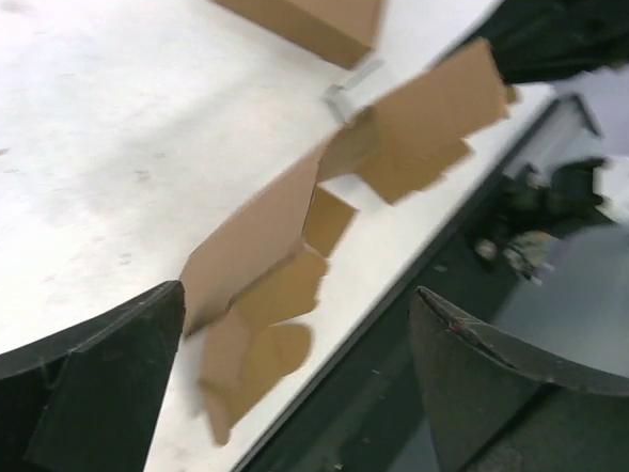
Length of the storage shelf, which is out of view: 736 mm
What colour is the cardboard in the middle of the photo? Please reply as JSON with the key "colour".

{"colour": "brown"}

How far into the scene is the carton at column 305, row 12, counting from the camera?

0.436 metres

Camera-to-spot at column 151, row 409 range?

0.120 metres

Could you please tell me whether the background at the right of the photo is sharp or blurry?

It's blurry.

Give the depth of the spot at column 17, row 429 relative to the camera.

0.065 metres

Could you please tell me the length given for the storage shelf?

736 mm

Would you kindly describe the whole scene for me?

The camera looks down past two dark gripper fingers at a pale work surface. Cardboard with unfolded flaps lies across the middle, and part of another cardboard item shows at the top. Beyond the surface's edge, the background is out of focus, with dark objects and a grey area.

